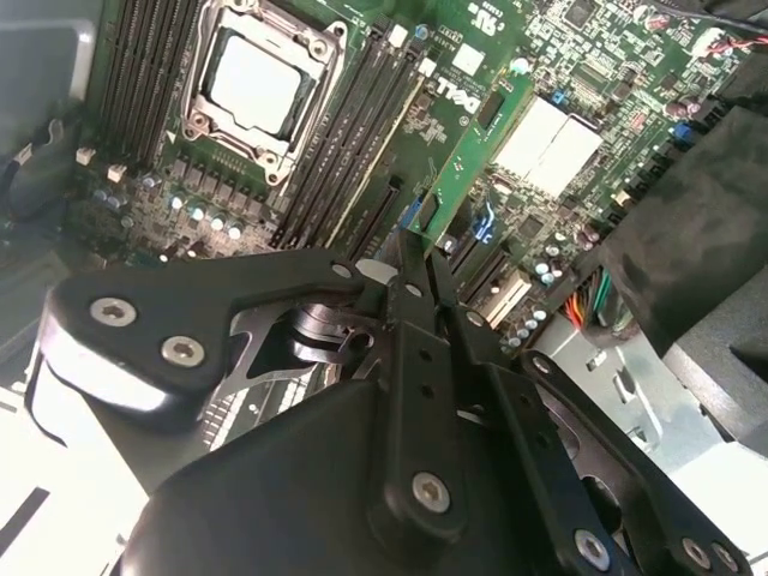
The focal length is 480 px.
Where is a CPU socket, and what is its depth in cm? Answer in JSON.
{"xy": [265, 71], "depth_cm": 25.8}
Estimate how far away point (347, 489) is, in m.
0.068
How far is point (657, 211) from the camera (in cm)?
23.9
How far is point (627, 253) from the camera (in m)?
0.246
